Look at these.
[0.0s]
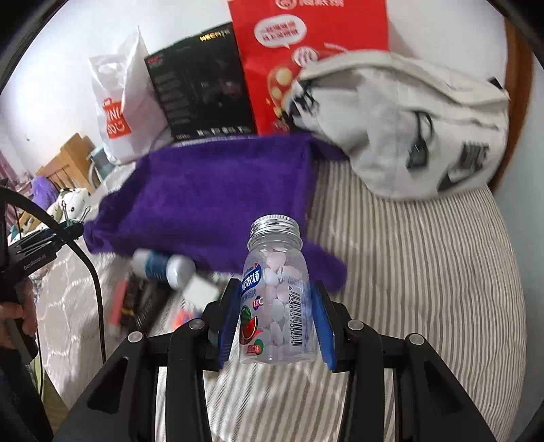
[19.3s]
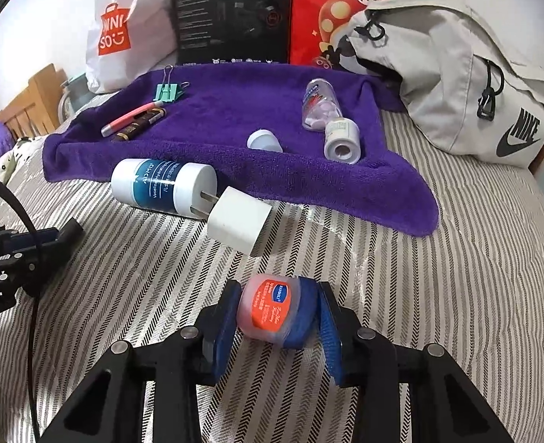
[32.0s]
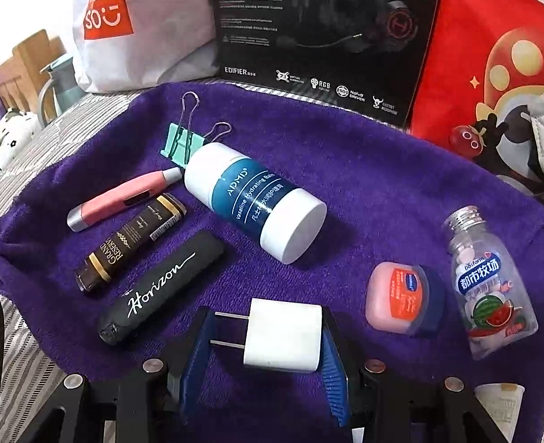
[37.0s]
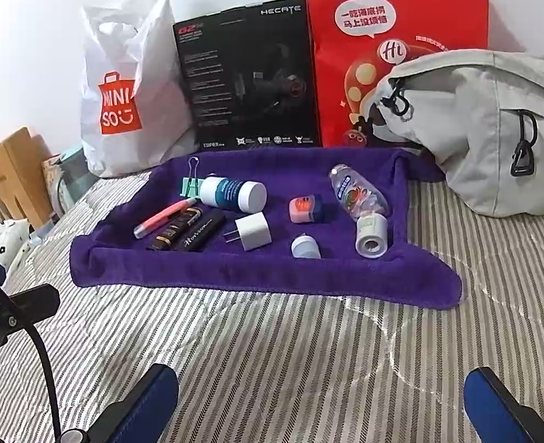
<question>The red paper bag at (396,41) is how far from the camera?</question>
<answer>0.351m</answer>
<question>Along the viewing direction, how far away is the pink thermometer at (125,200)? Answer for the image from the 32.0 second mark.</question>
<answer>0.161m</answer>
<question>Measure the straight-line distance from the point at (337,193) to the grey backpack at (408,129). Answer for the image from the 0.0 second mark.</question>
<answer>0.124m</answer>
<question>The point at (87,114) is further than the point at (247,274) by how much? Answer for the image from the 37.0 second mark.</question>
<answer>0.244m</answer>
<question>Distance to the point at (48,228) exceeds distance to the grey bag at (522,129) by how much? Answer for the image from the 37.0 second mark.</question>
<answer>0.563m</answer>
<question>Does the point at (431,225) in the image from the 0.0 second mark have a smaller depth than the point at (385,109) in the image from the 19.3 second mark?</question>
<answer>yes</answer>
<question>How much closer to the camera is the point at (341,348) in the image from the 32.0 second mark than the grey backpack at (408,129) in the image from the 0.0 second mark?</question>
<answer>0.078m</answer>
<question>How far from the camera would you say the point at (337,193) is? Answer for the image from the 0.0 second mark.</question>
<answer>0.259m</answer>
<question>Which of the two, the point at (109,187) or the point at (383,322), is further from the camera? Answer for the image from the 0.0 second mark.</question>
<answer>the point at (109,187)</answer>
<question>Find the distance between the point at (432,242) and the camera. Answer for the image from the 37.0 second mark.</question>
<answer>0.299m</answer>
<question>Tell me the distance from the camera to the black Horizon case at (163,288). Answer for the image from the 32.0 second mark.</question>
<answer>0.122m</answer>
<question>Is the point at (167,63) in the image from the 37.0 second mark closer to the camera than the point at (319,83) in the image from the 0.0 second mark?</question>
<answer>no</answer>
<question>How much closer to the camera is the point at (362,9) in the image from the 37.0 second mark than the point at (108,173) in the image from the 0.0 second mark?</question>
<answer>0.132m</answer>
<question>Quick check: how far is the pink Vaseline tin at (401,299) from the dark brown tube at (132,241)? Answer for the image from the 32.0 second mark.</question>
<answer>0.142m</answer>
